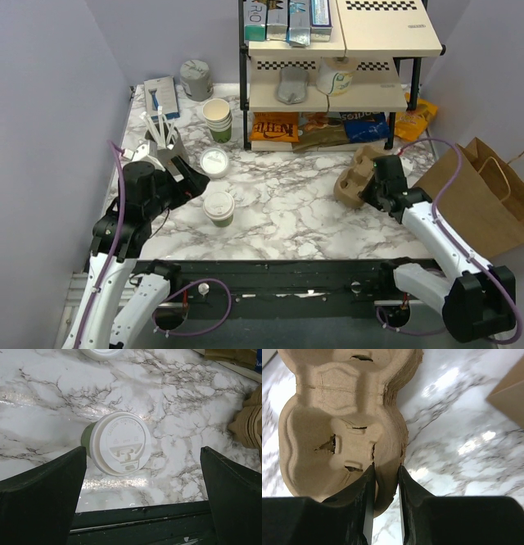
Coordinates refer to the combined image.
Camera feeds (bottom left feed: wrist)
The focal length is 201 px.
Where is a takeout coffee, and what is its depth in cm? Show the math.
Pixel: (121, 444)
Edge pixels: (102, 416), (135, 472)
Size in the image = sqrt((135 - 102)**2 + (472 - 416)**2) = 65 px
Actual size ~ 8.5 cm
Depth = focal length * actual size / size in the image = 201 * 8.5 / 65 = 26.3 cm
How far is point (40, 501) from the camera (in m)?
0.086
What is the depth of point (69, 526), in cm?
11.7
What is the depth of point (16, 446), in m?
0.295
